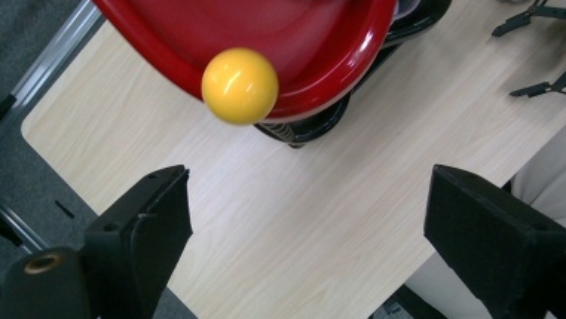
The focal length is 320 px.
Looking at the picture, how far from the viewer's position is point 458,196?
84mm

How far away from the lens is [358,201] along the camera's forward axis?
1.523ft

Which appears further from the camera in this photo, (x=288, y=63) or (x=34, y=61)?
(x=34, y=61)

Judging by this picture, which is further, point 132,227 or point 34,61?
point 34,61

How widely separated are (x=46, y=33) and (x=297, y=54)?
144.9 cm

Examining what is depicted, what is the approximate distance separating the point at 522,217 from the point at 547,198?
2.009 feet

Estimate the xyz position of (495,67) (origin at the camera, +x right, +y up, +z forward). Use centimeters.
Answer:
(29.0, 12.6, 44.4)

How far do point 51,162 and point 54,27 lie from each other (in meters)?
0.999

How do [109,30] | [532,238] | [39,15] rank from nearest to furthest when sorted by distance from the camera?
[532,238]
[109,30]
[39,15]

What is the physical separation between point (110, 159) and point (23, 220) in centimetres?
105.1

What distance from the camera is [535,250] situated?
64mm

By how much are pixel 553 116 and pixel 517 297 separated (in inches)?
19.36

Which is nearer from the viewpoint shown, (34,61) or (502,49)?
(502,49)

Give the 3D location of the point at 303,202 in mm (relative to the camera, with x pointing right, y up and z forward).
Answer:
(30, -63, 471)

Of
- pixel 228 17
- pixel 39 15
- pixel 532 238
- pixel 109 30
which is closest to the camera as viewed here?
pixel 532 238

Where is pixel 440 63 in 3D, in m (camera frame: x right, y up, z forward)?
(0.218, 0.134, 0.451)

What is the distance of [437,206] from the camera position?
0.306 ft

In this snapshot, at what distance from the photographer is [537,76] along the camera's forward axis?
1.441ft

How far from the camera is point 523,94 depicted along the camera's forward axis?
0.419 m

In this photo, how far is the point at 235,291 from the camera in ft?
1.586

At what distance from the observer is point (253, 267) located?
1.575 feet

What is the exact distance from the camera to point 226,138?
0.480 meters

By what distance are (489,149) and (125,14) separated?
1.545 ft
